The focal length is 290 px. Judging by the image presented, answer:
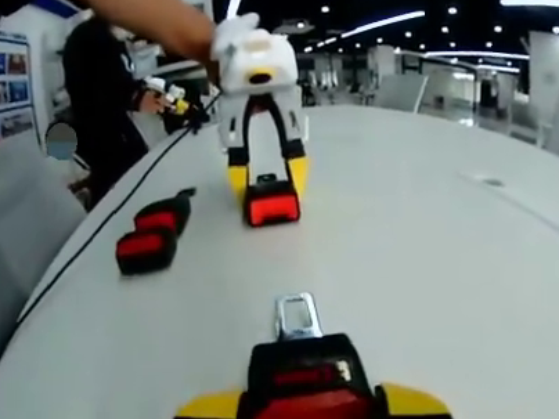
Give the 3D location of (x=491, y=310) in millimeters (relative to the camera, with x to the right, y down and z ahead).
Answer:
(138, 60, 144)

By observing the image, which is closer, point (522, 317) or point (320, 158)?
point (522, 317)

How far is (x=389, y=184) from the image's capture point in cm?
36.2

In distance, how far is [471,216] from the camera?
266 millimetres

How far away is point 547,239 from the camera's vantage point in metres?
0.21

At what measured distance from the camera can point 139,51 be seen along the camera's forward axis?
197.6 cm

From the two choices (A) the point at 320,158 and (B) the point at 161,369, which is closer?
(B) the point at 161,369

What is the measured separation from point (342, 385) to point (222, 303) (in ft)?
0.37

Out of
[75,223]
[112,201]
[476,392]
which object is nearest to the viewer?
[476,392]

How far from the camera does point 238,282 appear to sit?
0.21 m

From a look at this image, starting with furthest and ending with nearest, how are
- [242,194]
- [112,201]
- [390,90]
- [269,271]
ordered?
[390,90] → [112,201] → [242,194] → [269,271]

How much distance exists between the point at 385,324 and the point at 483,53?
6745 mm

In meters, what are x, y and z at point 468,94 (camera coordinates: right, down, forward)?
(3.615, -2.491, 4.629)

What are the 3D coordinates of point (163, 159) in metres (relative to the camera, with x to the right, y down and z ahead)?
(-0.301, -0.139, 0.719)

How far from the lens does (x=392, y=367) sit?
12.4cm

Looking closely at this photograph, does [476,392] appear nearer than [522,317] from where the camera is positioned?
Yes

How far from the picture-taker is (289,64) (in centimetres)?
25.3

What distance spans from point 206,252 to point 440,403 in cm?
22.0

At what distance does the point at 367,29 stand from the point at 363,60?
75.1 cm

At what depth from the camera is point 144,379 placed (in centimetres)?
13.1

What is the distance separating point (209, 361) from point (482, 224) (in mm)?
277

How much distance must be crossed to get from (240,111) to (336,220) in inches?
6.06

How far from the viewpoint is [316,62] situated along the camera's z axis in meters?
6.14
